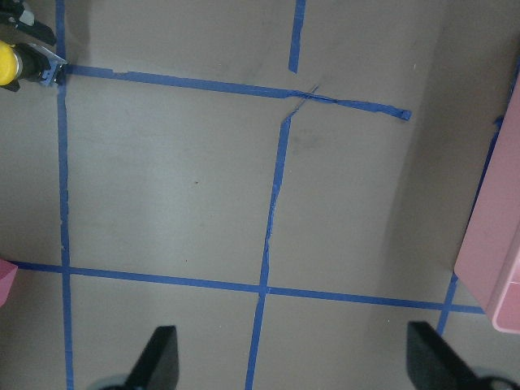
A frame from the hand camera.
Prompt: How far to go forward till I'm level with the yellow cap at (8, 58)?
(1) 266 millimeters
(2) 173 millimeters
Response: 2

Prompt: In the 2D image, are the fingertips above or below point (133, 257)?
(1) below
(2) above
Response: 1

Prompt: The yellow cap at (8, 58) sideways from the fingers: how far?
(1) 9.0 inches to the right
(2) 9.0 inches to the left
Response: 2

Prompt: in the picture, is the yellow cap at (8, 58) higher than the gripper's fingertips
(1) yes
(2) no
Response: 1

